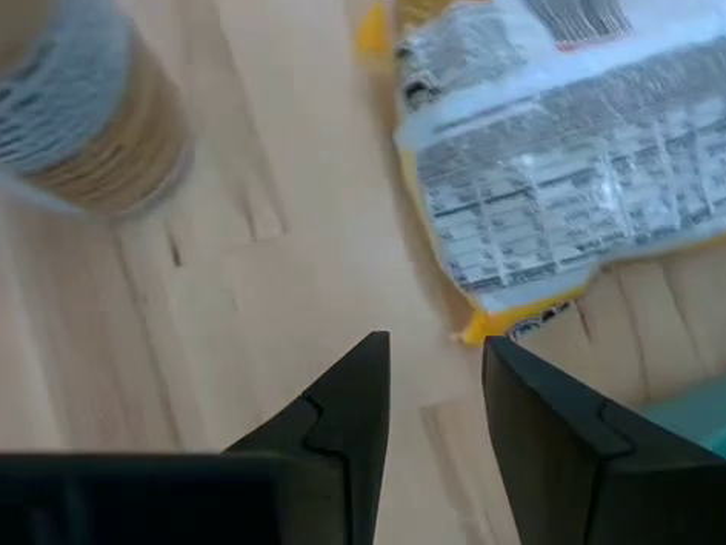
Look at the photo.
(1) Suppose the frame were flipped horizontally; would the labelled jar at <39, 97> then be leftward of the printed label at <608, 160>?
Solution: no
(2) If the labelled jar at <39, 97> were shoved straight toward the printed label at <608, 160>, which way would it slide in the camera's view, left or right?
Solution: right
